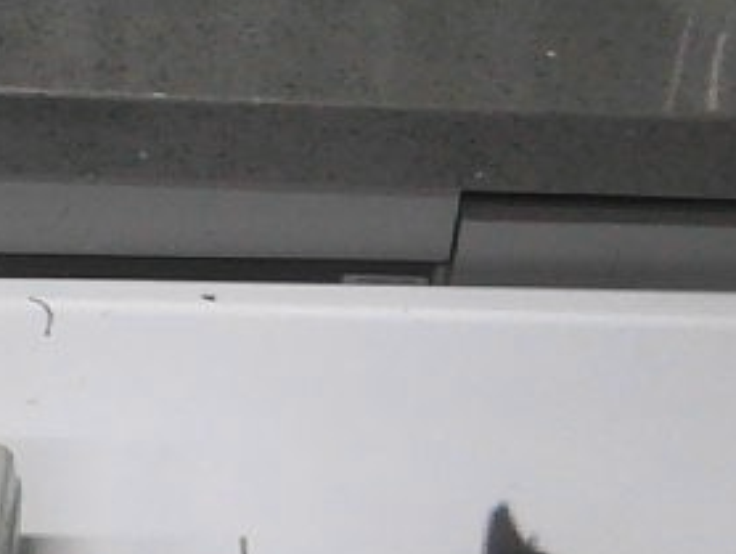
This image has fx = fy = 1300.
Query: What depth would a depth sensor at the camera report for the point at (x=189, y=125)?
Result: 20 in.
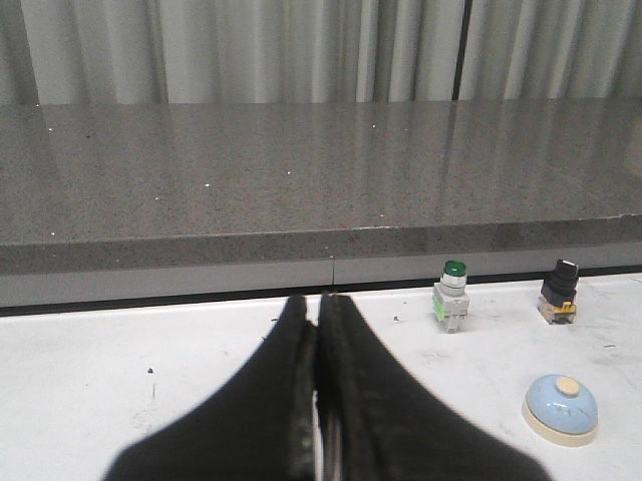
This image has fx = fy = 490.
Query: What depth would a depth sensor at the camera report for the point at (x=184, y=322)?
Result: 23 in.
